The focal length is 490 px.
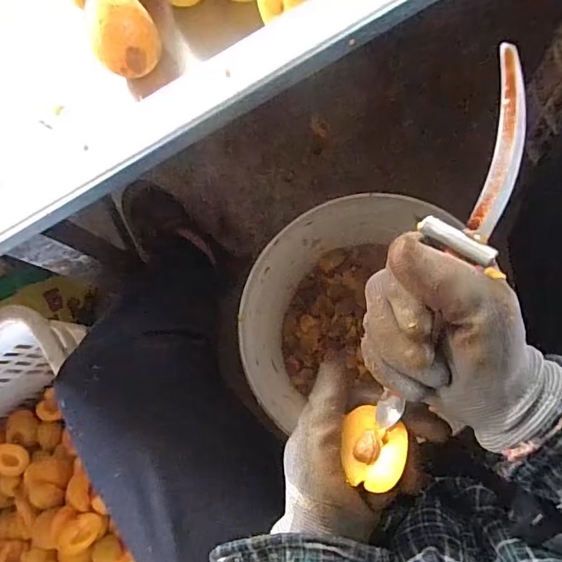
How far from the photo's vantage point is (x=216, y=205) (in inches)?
30.52

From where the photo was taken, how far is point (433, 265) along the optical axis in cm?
21.2

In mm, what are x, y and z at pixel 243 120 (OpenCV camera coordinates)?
(-57, -243, 802)

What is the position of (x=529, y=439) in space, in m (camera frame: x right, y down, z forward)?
(0.122, 0.078, 0.228)

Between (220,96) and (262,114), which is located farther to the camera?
(262,114)

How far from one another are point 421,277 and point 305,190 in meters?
0.564

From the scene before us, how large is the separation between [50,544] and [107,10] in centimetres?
55.3

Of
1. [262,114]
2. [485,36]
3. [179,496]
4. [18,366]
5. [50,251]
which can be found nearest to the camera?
[179,496]

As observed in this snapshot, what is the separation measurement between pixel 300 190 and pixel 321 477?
548 mm

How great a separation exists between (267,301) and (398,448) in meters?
0.284

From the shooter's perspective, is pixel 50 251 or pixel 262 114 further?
pixel 262 114

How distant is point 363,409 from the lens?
300 millimetres

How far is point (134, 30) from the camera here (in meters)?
0.310

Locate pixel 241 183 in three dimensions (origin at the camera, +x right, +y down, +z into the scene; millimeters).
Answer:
(-59, -145, 781)

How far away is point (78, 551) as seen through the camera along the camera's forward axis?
1.773ft

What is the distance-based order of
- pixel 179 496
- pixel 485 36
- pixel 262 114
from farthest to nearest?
1. pixel 262 114
2. pixel 485 36
3. pixel 179 496

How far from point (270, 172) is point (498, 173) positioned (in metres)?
0.588

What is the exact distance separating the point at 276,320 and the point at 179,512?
0.325m

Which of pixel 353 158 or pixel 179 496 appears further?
pixel 353 158

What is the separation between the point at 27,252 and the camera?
1.477ft

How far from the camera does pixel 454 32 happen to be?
71.2cm

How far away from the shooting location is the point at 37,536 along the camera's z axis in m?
0.569

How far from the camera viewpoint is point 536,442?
0.743ft
